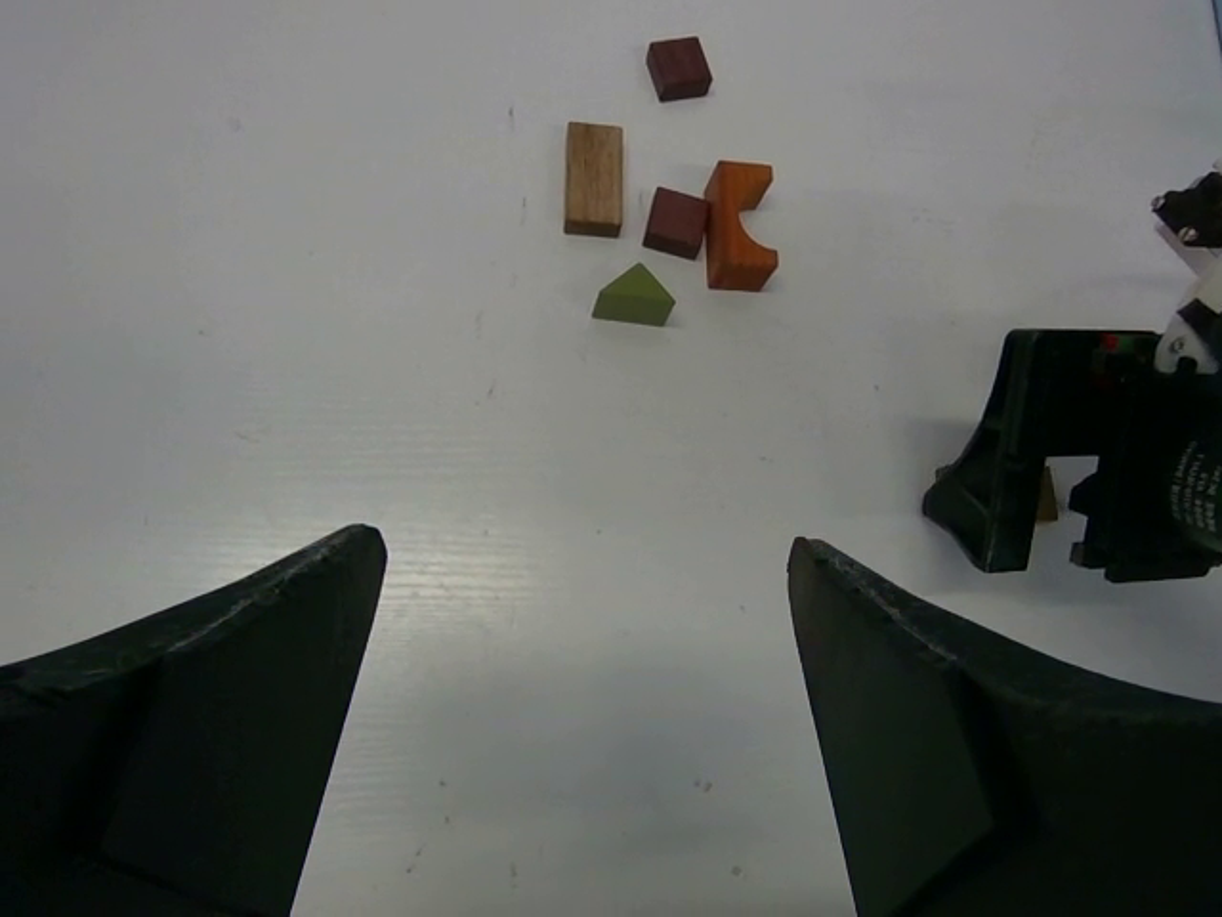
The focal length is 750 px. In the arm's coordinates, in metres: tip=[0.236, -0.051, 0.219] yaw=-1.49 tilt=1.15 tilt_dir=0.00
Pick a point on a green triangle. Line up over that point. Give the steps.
Green triangle: pixel (634, 295)
Spot straight below the gripper: (526, 615)
Offset right in the picture ≈ 0.045 m
Offset up in the picture ≈ 0.151 m
Picture right, in the arm's axes = (cos(yaw), sin(yaw)) = (cos(-1.49), sin(-1.49)) = (0.081, -0.997)
Picture up, in the arm's axes = (-sin(yaw), cos(yaw)) = (0.997, 0.081)
Move = offset right * picture right + offset up * picture up = 0.045 * (0.081, -0.997) + 0.151 * (0.997, 0.081) = (0.154, -0.033) m
Target = tip + move = (0.236, -0.051) + (0.154, -0.033) = (0.390, -0.084) m
Distance to move = sqrt(0.154^2 + (-0.033)^2) = 0.157 m
Already lined up (within 0.02 m)? 0.157 >= 0.02, so no
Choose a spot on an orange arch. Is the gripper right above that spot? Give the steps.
Orange arch: pixel (734, 228)
Spot straight below the gripper: (526, 615)
Offset right in the picture ≈ 0.097 m
Offset up in the picture ≈ 0.192 m
Picture right, in the arm's axes = (cos(yaw), sin(yaw)) = (cos(-1.49), sin(-1.49)) = (0.081, -0.997)
Picture up, in the arm's axes = (-sin(yaw), cos(yaw)) = (0.997, 0.081)
Move = offset right * picture right + offset up * picture up = 0.097 * (0.081, -0.997) + 0.192 * (0.997, 0.081) = (0.199, -0.081) m
Target = tip + move = (0.236, -0.051) + (0.199, -0.081) = (0.435, -0.132) m
Distance to move = sqrt(0.199^2 + (-0.081)^2) = 0.215 m
Lined up (within 0.02 m)? 0.215 >= 0.02, so no
